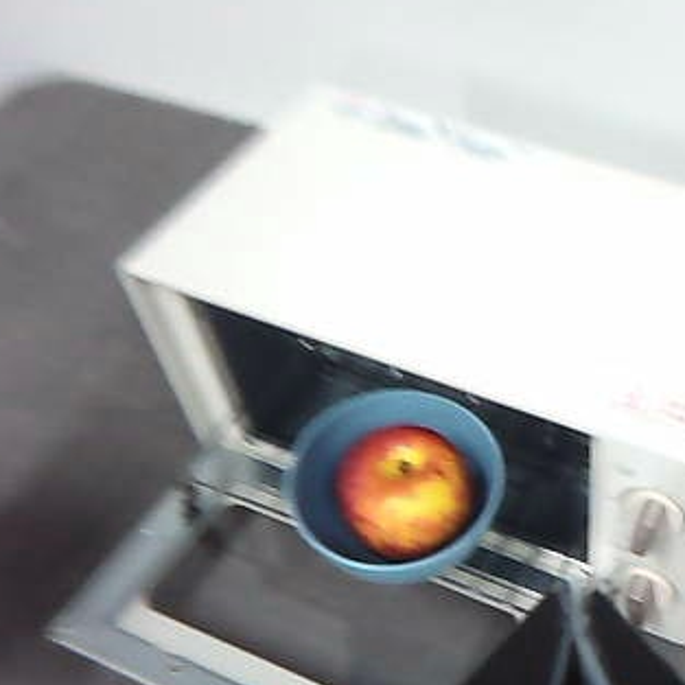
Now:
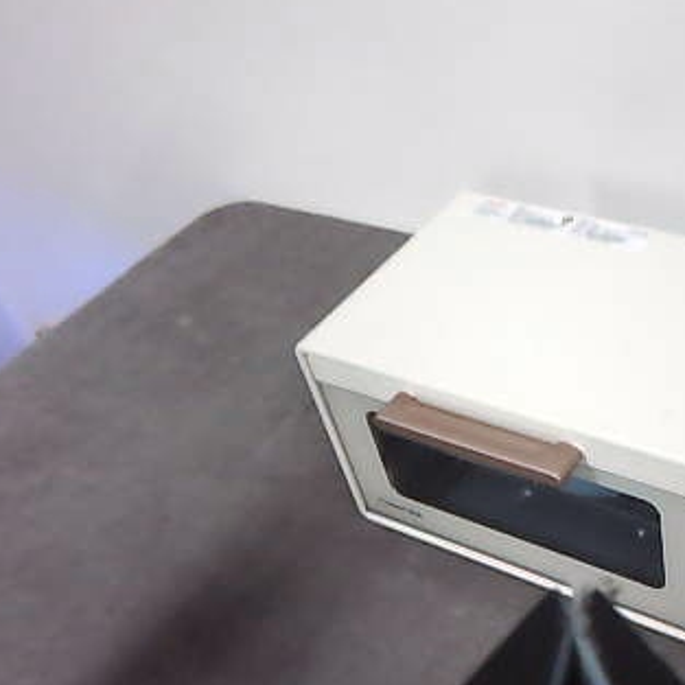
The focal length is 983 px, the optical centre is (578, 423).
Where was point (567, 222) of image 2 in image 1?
[443, 132]
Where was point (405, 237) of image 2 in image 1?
[254, 131]
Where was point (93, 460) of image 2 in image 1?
out of view
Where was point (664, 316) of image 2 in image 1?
[552, 251]
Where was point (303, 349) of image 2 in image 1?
[130, 273]
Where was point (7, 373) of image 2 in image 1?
out of view
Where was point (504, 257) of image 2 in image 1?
[371, 172]
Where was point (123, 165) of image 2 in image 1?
out of view
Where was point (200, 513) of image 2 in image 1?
[13, 449]
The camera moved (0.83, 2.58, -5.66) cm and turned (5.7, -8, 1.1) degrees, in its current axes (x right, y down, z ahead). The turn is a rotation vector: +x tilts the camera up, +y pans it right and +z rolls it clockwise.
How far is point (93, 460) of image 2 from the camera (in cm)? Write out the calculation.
In image 1: out of view, so can't triangulate
Depth by eye ≈ 88.7 cm
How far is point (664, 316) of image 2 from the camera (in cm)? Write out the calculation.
In image 1: (552, 251)
Lens distortion: small
Corrected for the turn = (552, 251) rotated by (-5.7, 8, -1.1) degrees = (687, 349)
Parallax in y = 349 - 316 = 33 px
Pixels from centre = 349 - 423 = -74 px
Depth = (focal length × move down - pixels from centre × move ahead) / parallax = (983 × 2.58 - (-74) × (-5.66)) / 33 = (2536.14 - 418.84) / 33 = 2117.3 / 33 = 64.2 cm
